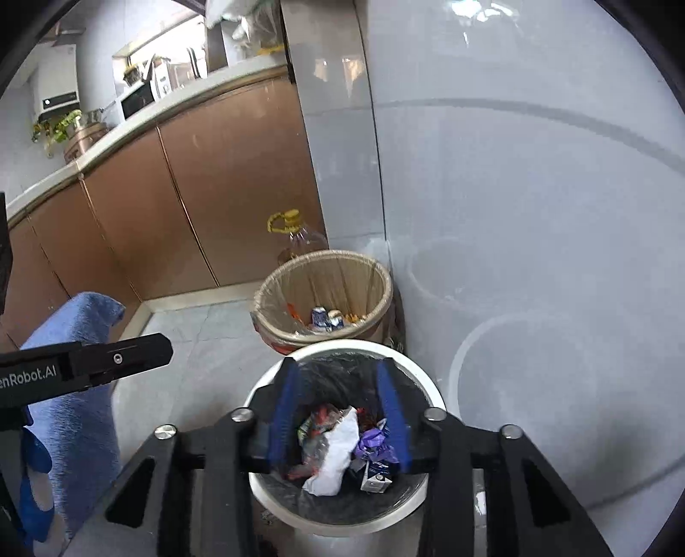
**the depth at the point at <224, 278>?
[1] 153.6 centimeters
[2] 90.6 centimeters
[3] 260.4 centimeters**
[2]

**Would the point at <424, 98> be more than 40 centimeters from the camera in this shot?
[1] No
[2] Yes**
[1]

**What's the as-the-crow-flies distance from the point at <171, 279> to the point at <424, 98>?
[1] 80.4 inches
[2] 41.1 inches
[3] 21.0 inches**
[2]

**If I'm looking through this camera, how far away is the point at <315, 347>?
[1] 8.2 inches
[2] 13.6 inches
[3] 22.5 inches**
[2]

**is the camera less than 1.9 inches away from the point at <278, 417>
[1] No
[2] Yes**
[1]

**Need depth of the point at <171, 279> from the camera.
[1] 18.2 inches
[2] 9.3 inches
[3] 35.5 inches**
[3]

